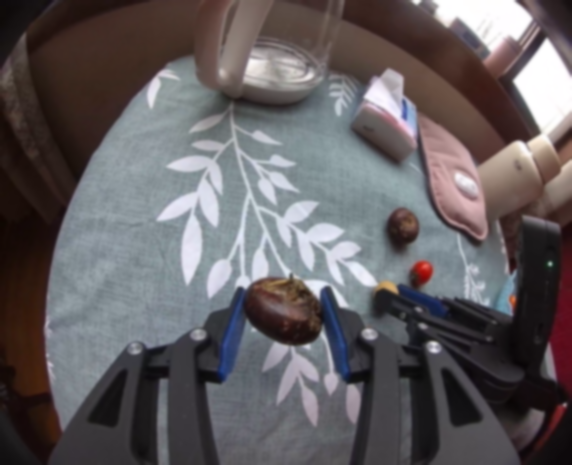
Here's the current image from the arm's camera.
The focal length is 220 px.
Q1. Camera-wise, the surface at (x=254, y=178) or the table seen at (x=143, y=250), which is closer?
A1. The table seen at (x=143, y=250)

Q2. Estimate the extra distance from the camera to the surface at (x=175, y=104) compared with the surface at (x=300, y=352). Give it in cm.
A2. 3.3 cm

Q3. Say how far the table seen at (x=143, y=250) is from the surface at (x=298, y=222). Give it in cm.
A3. 13.5 cm

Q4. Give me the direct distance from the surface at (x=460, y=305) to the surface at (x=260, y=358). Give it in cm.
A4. 18.0 cm

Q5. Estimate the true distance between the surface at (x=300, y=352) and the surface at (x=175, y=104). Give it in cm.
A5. 28.2 cm

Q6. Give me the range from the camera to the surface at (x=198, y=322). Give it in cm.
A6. 14.6 cm

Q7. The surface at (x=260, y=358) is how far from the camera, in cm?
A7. 15.2 cm

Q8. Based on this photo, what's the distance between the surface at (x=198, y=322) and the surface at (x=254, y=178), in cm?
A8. 13.2 cm

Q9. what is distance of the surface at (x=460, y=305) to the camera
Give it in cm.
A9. 14.3 cm

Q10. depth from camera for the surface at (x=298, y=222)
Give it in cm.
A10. 19.7 cm

